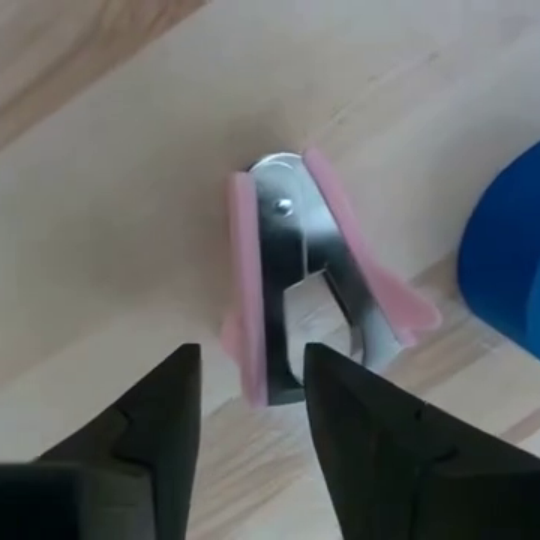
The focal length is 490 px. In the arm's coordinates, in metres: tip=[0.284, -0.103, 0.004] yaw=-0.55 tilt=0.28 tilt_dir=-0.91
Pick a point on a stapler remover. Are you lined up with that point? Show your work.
Stapler remover: at (306, 270)
Spot straight below the gripper: (256, 359)
Offset right in the picture ~ 0.012 m
Offset up in the picture ~ 0.019 m
Picture right, in the arm's axes = (cos(yaw), sin(yaw)) = (cos(-0.55), sin(-0.55)) = (0.853, -0.523)
Picture up, in the arm's axes = (-sin(yaw), cos(yaw)) = (0.523, 0.853)
Move = offset right * picture right + offset up * picture up = 0.012 * (0.853, -0.523) + 0.019 * (0.523, 0.853) = (0.020, 0.010) m
Goal = tip + move = (0.284, -0.103) + (0.020, 0.010) = (0.304, -0.093) m
Distance to move = sqrt(0.020**2 + 0.010**2) = 0.022 m
Lined up (within 0.02 m)? 0.022 >= 0.02, so no
